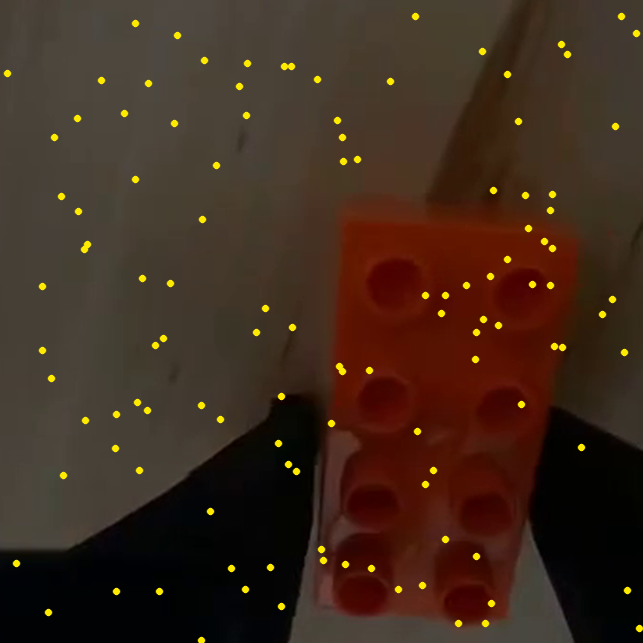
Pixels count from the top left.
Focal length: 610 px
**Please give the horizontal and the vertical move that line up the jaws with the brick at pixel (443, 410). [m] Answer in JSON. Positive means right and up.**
{"right_m": 0.000, "up_m": 0.015}

